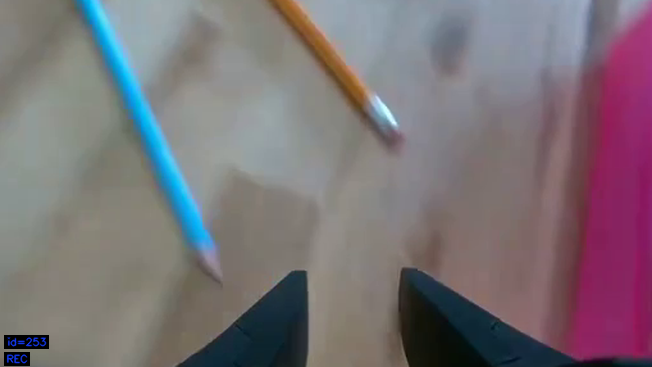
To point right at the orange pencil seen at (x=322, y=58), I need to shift 0.7 cm left and 5.6 cm up.
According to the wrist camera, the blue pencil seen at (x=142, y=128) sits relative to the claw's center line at 3.0 cm up.
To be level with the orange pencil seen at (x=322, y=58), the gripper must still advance 10.6 cm.
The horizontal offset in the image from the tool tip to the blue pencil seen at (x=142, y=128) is 7.9 cm left.
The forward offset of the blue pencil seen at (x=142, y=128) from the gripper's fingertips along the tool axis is 7.0 cm.
